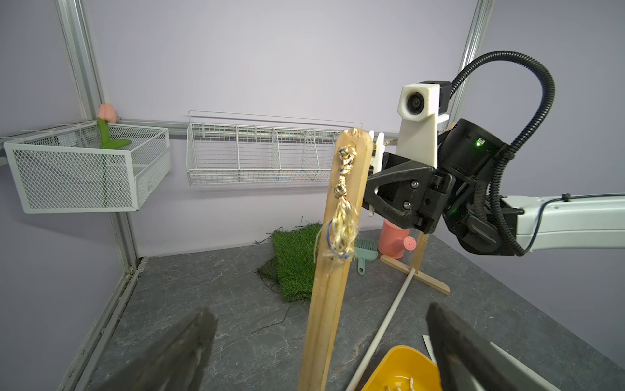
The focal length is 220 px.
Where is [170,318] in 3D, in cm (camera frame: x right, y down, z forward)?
(-34.1, 27.7, 51.7)

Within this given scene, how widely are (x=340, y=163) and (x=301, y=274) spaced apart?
1.702 feet

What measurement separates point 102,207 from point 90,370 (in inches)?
11.50

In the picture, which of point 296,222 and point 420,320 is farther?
point 296,222

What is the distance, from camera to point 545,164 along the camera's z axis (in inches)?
26.22

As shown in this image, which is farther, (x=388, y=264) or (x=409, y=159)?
(x=388, y=264)

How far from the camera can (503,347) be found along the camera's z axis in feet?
1.752

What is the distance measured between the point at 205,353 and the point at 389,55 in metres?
0.880

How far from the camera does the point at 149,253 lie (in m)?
0.719

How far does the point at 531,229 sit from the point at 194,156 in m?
0.747

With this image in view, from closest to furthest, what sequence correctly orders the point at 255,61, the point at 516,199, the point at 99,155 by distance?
1. the point at 516,199
2. the point at 99,155
3. the point at 255,61

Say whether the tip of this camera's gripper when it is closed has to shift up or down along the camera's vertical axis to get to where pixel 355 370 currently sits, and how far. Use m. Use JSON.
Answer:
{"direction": "down", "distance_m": 0.296}

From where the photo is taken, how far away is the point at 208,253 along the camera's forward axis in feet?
2.384

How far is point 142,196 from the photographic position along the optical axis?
407 mm

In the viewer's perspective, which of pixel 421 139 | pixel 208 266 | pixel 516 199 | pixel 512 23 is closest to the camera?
pixel 421 139

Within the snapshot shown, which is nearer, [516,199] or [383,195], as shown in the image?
[383,195]

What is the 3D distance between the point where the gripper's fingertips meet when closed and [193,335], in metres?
0.049

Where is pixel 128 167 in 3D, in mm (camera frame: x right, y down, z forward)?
(-314, -39, 368)

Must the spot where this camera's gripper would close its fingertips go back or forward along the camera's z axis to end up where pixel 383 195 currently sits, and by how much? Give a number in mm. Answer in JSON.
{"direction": "forward", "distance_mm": 137}

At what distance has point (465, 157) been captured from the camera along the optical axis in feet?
0.792

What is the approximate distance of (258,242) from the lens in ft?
2.766

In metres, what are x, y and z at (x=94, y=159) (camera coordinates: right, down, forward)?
(-0.360, -0.051, 0.358)

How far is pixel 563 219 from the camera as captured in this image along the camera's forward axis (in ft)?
0.827

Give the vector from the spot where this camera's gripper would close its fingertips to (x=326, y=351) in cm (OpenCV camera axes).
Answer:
(0.8, 5.5, 6.1)

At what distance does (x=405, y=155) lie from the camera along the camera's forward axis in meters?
0.246

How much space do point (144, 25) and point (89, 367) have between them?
2.312 feet

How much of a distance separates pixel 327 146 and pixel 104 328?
741 mm
